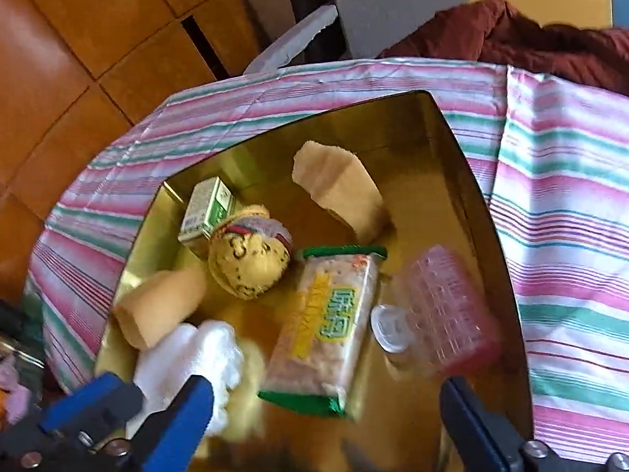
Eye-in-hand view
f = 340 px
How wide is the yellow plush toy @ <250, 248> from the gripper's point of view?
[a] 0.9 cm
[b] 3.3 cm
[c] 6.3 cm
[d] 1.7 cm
[c] 6.3 cm
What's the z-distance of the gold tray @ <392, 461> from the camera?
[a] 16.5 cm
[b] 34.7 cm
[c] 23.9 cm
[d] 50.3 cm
[a] 16.5 cm
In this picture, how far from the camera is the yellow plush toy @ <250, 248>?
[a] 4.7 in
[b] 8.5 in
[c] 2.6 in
[b] 8.5 in
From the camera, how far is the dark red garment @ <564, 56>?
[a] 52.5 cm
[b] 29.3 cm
[b] 29.3 cm
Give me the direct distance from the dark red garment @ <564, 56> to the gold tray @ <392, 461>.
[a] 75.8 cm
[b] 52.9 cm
[b] 52.9 cm
